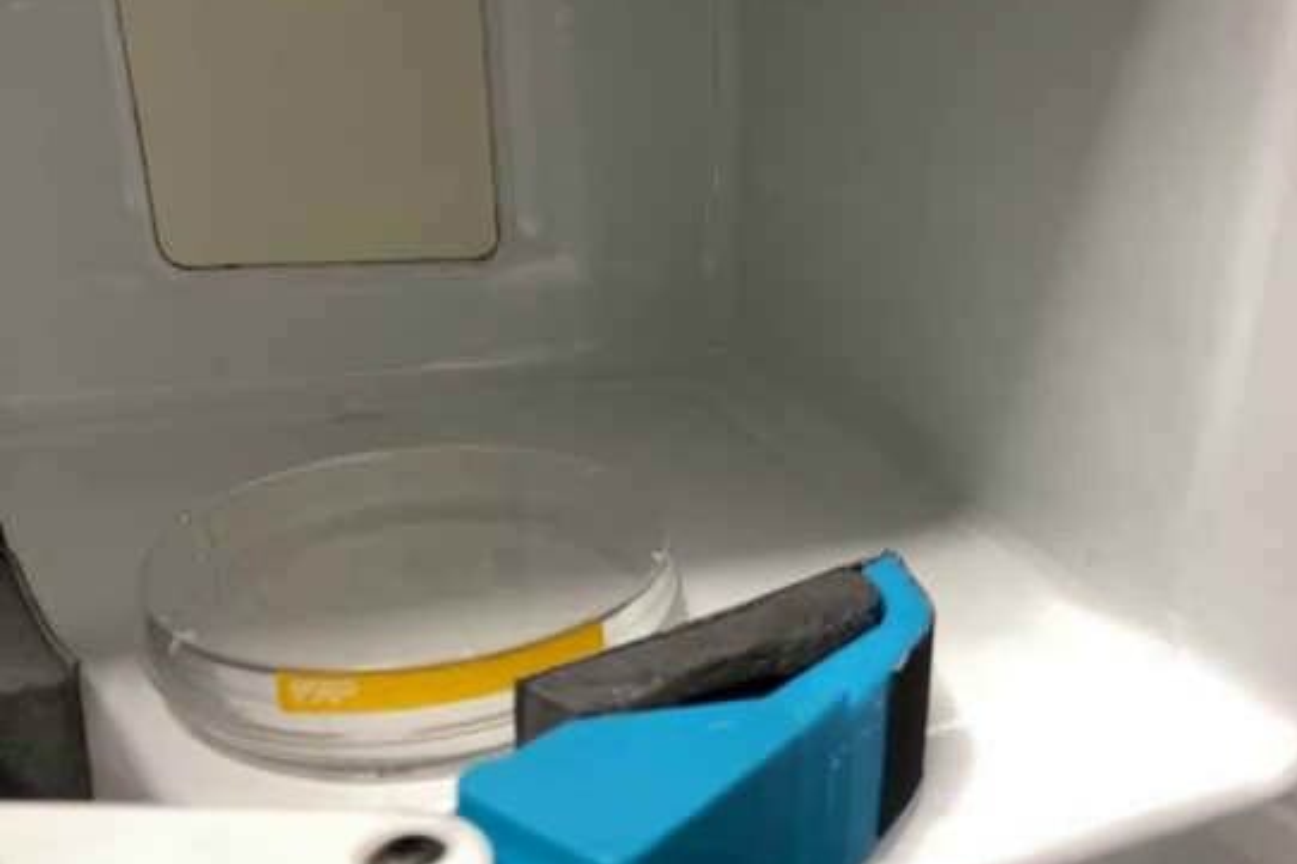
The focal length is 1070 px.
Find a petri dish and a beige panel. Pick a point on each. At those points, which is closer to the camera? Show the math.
Petri dish: at (410, 592), depth ~ 21.2 cm
Beige panel: at (300, 77), depth ~ 32.5 cm
Comparison: 21.2 < 32.5
Closer to the camera: petri dish
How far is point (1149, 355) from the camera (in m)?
0.203
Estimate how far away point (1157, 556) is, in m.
0.208
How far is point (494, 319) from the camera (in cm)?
37.1
